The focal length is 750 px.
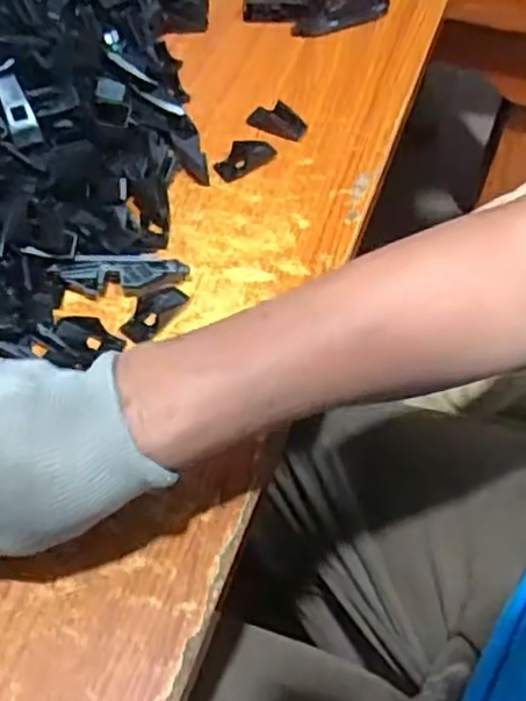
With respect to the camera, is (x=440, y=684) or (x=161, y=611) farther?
(x=440, y=684)

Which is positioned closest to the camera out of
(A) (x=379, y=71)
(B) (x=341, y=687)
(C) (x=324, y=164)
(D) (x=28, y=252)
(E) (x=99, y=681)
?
(E) (x=99, y=681)

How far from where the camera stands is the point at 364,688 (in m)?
0.463

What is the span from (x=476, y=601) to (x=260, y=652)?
5.22 inches

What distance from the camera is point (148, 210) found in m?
0.465

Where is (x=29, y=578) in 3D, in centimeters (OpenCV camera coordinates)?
(-10.7, 10.4, 34.0)

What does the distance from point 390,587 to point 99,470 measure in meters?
0.291

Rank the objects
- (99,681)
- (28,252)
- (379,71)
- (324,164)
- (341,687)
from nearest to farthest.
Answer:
(99,681) < (28,252) < (341,687) < (324,164) < (379,71)

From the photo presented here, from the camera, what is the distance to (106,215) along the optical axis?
437 millimetres

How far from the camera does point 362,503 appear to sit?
0.559 m

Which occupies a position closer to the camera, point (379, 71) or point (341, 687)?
point (341, 687)

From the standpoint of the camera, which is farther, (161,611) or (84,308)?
(84,308)

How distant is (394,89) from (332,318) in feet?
1.012

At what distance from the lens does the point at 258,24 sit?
0.588 meters

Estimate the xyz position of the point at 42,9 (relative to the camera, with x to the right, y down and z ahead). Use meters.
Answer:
(-0.142, -0.219, 0.469)

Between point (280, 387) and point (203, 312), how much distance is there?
13.3cm

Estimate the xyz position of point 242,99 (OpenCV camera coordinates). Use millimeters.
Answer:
(-16, -181, 535)

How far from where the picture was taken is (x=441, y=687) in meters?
0.420

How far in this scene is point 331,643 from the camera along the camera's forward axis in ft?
2.003

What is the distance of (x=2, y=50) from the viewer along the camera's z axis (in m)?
0.444

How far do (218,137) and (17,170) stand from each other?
14.7cm

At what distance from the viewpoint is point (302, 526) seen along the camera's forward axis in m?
0.563

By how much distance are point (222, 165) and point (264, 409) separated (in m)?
0.240
